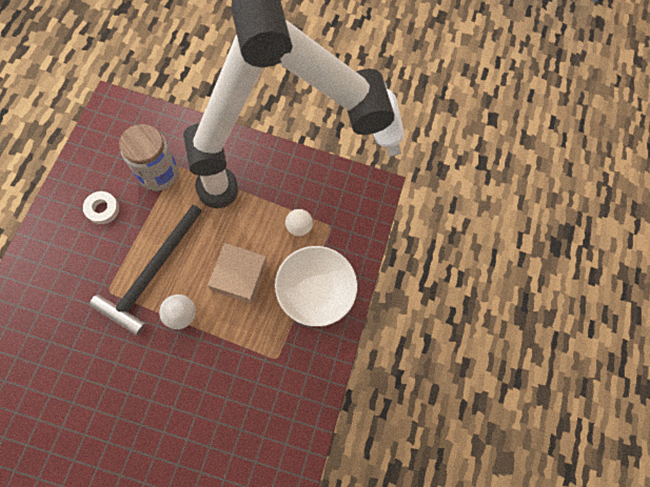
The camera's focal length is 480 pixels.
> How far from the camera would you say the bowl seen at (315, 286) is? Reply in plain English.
Roughly 99.7 centimeters.
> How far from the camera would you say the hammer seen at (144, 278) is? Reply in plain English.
Roughly 95.3 centimeters.
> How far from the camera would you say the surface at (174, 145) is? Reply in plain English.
Roughly 107.3 centimeters.
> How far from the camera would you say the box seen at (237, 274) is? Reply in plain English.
Roughly 93.8 centimeters.
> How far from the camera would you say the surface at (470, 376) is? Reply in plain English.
Roughly 169.4 centimeters.
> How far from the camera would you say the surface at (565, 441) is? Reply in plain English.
Roughly 165.2 centimeters.
